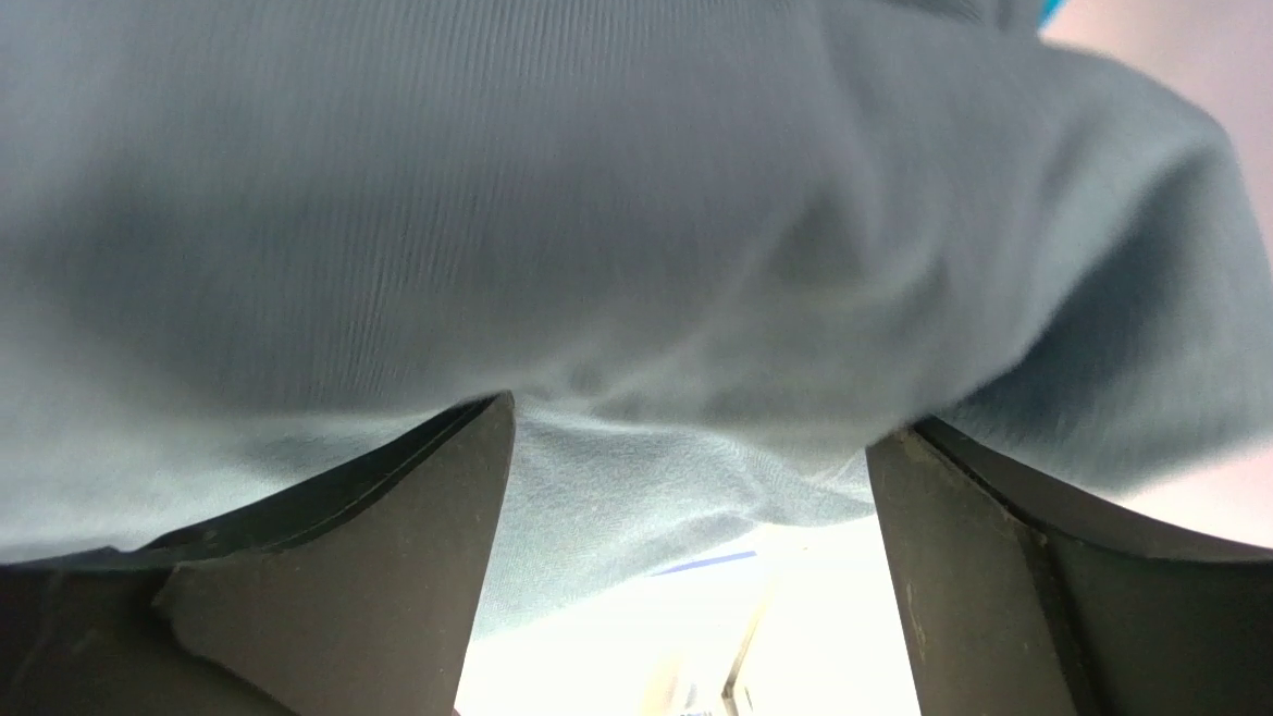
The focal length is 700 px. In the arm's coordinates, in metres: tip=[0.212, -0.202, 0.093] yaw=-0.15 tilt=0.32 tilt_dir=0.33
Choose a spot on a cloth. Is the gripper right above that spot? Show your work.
Cloth: pixel (752, 211)
Spot straight below the gripper: (605, 197)
Offset right in the image ~ 0.010 m
Offset up in the image ~ 0.051 m
Image right, in the arm's axes = (cos(yaw), sin(yaw)) = (cos(-0.15), sin(-0.15)) = (0.989, -0.149)
Image up, in the arm's axes = (-sin(yaw), cos(yaw)) = (0.149, 0.989)
Move = offset right * image right + offset up * image up = 0.010 * (0.989, -0.149) + 0.051 * (0.149, 0.989) = (0.017, 0.049) m
New position = tip + move = (0.212, -0.202) + (0.017, 0.049) = (0.229, -0.153) m
Distance to move = sqrt(0.017**2 + 0.049**2) = 0.052 m
Lined up (within 0.02 m)? 0.052 >= 0.02, so no
